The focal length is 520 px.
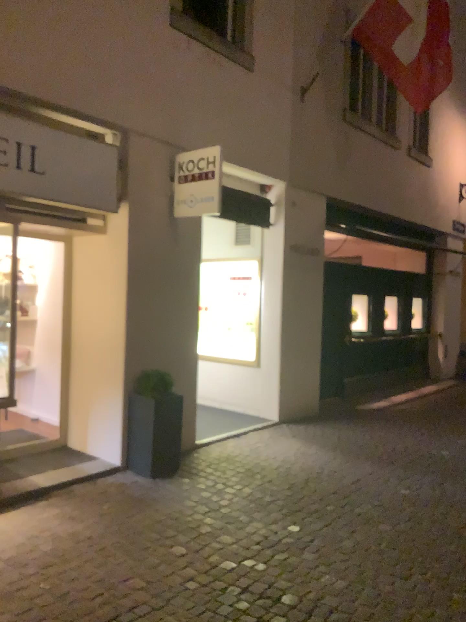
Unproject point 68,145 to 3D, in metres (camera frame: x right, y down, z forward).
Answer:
(-1.35, -1.30, 4.29)

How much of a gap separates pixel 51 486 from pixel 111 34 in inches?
150

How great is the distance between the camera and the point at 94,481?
14.6 feet

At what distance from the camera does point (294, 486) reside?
4.50 metres

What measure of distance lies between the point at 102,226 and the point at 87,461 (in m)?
2.16

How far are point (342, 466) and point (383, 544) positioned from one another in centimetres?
149

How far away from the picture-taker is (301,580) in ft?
9.88

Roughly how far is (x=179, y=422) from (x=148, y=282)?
137cm

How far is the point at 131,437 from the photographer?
478 cm

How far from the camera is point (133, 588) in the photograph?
2.93 m

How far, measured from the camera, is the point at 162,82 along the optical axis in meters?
4.93

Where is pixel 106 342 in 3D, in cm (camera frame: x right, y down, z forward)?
(-118, 36, 495)

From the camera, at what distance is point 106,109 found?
4.54 metres

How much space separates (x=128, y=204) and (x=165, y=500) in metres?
2.59

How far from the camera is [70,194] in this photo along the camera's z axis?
4348 millimetres

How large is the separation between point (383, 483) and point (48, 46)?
4.53 metres

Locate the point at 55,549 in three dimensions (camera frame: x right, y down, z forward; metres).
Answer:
(-1.13, 1.56, 3.34)

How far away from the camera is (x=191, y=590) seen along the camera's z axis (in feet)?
9.53
